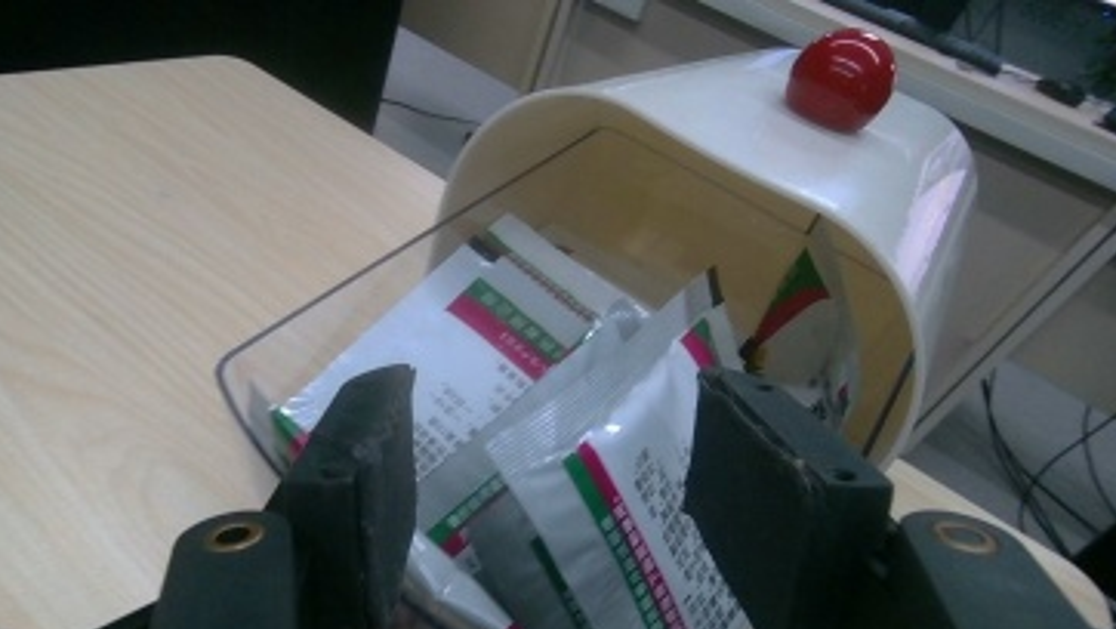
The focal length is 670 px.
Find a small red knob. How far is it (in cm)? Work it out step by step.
Position in the image: (846, 69)
Edges: (799, 55), (887, 99)
Size in pixels = sqrt((887 - 799)^2 + (99 - 55)^2) = 98 px
Real size: about 2.5 cm
Depth = focal length * real size / size in pixels = 670 * 2.5 / 98 = 17.1 cm
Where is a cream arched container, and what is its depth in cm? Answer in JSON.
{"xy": [664, 164], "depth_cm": 22.5}
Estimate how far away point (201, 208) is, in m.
0.429
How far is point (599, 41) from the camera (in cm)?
147.9
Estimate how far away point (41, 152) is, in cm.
42.7
